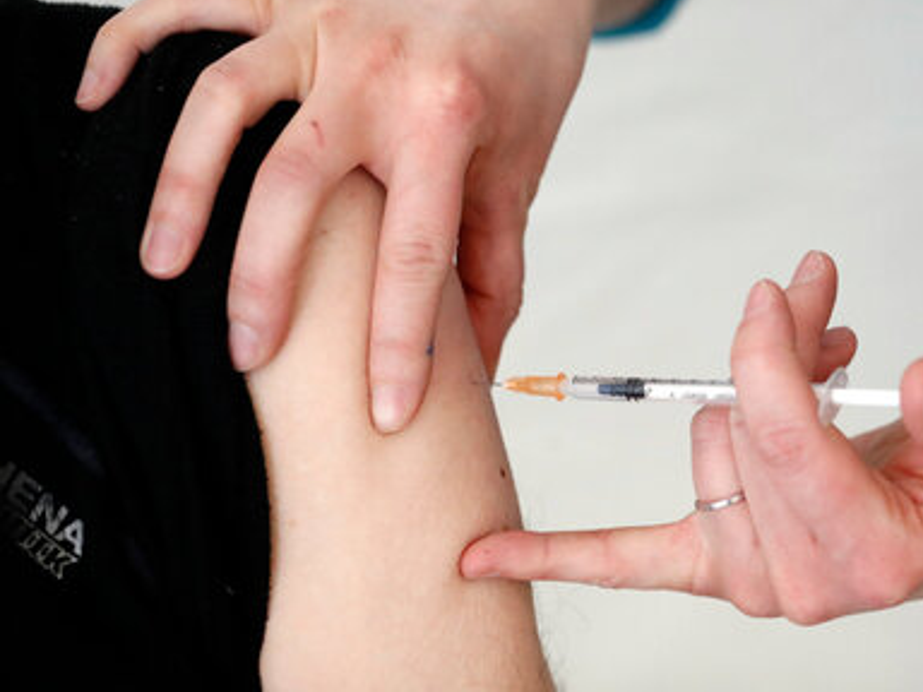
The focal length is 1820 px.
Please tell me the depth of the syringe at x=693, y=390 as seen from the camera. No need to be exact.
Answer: 0.52 m.
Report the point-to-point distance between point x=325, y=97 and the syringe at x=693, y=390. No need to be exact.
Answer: 0.13 m.
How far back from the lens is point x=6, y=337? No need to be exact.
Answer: 0.48 m.
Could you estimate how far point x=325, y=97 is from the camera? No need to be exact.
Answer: 0.51 m.
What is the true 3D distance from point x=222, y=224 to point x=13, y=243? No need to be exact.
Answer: 0.05 m.
